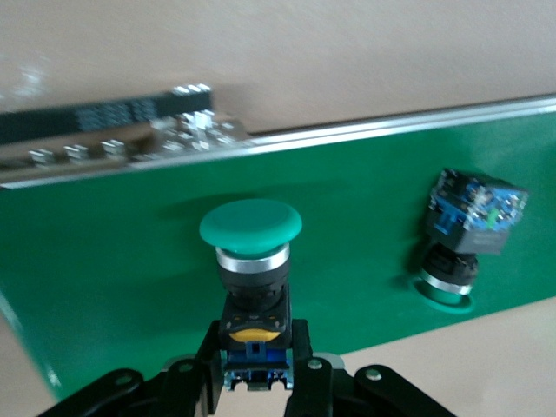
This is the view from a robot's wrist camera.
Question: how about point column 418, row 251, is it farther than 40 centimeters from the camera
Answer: no

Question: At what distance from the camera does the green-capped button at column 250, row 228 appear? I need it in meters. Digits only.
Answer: 0.13

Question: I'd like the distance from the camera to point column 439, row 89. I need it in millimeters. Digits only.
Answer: 244

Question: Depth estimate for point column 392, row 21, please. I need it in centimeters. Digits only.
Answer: 22

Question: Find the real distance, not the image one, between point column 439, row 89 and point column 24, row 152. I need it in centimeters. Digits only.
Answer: 26

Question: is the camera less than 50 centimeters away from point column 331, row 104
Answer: yes

